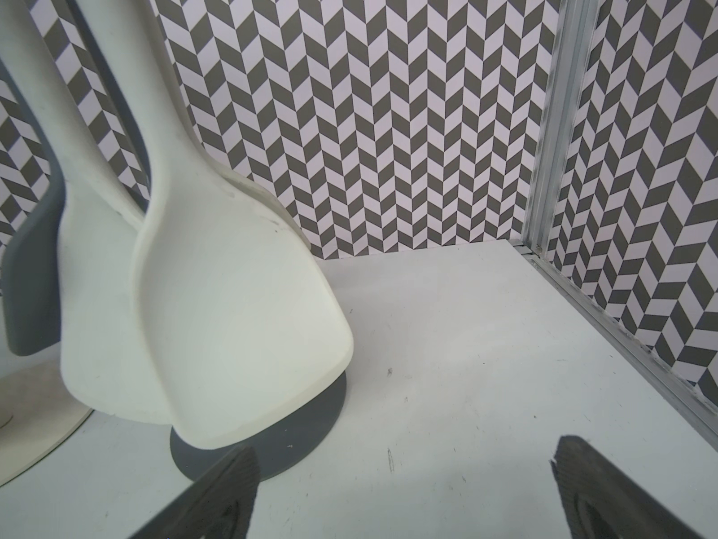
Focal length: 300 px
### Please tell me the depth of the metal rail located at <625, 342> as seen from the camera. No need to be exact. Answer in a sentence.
Its depth is about 31 centimeters.

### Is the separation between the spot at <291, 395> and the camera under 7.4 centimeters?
no

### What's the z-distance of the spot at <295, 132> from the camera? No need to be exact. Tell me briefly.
41 centimeters or so.

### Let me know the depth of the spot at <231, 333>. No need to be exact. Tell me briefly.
Around 15 centimeters.

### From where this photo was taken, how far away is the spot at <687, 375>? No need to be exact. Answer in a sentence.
I'd say 26 centimeters.

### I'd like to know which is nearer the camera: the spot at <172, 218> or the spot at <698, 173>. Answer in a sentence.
I'd say the spot at <172, 218>.

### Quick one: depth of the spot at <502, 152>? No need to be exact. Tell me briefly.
Estimated at 45 centimeters.

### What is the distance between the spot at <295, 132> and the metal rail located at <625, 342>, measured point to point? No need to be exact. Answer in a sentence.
It's about 46 centimeters.

